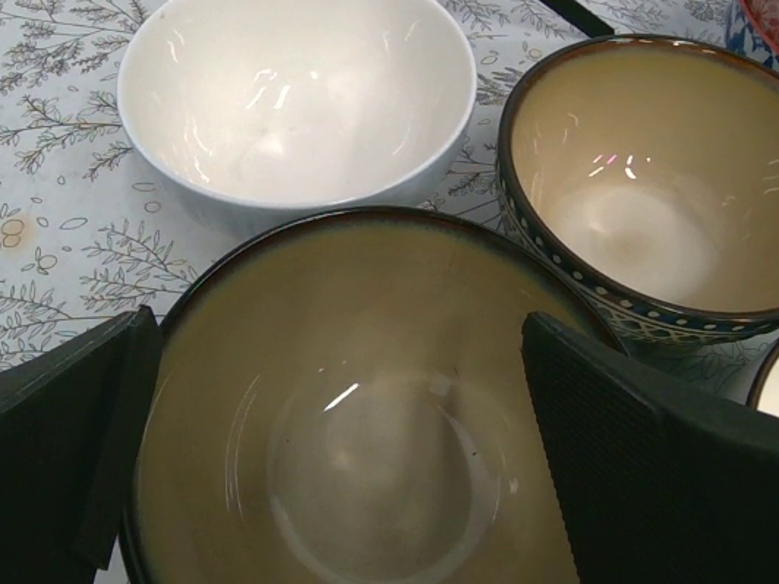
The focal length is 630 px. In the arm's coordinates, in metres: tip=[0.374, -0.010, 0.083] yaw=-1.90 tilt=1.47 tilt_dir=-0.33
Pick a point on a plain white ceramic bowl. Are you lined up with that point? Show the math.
Plain white ceramic bowl: pixel (296, 79)
Going straight down, the gripper lands at: (337, 402)
Offset right in the picture ≈ -0.017 m
Offset up in the picture ≈ 0.123 m
Picture right, in the arm's axes = (cos(yaw), sin(yaw)) = (cos(-1.90), sin(-1.90)) = (-0.323, -0.946)
Picture up, in the arm's axes = (-sin(yaw), cos(yaw)) = (0.946, -0.323)
Move = offset right × picture right + offset up × picture up = -0.017 × (-0.323, -0.946) + 0.123 × (0.946, -0.323) = (0.122, -0.024) m
Goal = tip + move = (0.374, -0.010) + (0.122, -0.024) = (0.496, -0.034) m
Length of the move = √(0.122² + (-0.024)²) = 0.124 m
Lined up (within 0.02 m)? 0.124 ≥ 0.02, so no
